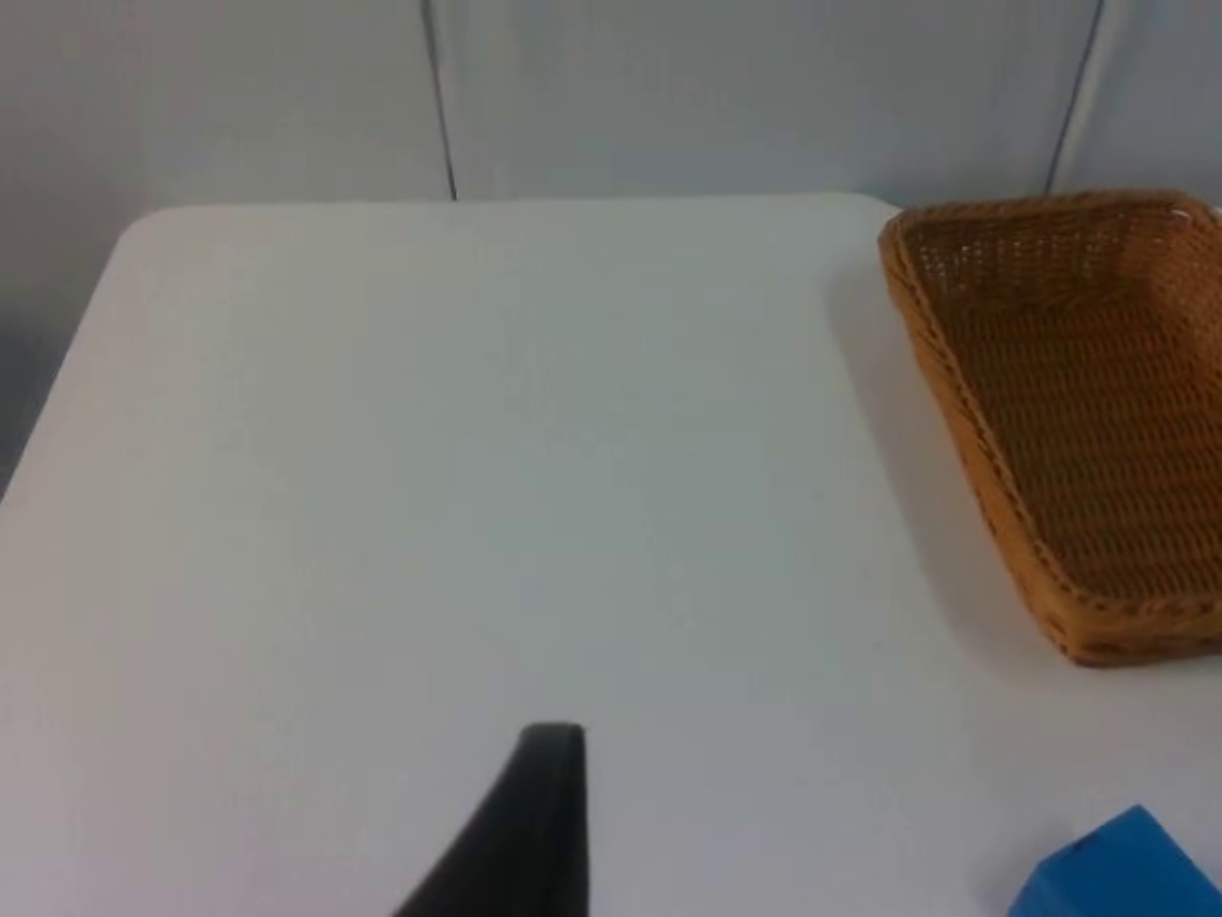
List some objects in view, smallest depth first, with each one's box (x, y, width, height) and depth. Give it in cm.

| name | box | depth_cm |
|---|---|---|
| blue box | [1010, 806, 212, 111] | 41.6 |
| brown wicker basket | [880, 191, 342, 476] | 66.0 |

